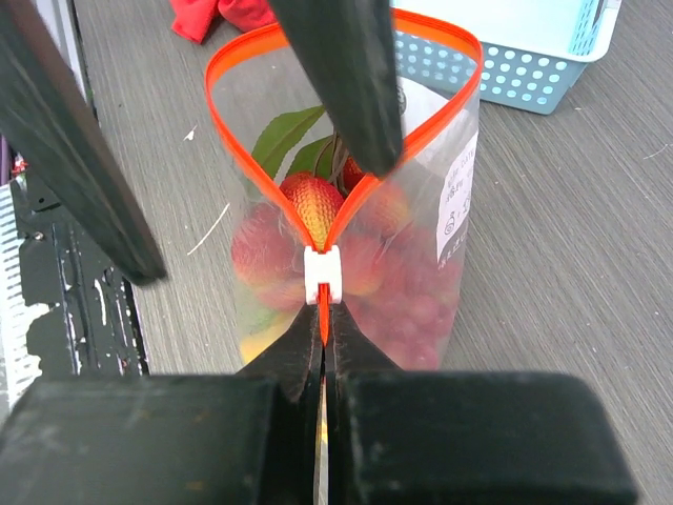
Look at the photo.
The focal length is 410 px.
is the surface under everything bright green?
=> No, it's a grey surface.
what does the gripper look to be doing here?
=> It seems to be working the zip on a clear bag that has strawberries in it.
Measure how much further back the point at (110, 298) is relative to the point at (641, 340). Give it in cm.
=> 6.4
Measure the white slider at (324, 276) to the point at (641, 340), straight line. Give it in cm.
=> 35.4
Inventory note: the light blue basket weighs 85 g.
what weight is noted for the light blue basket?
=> 85 g
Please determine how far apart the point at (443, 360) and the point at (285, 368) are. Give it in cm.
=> 29.8
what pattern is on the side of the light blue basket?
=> It has rows of small round holes.
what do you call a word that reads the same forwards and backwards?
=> It's called a palindrome.
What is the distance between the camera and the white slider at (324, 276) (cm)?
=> 11.6
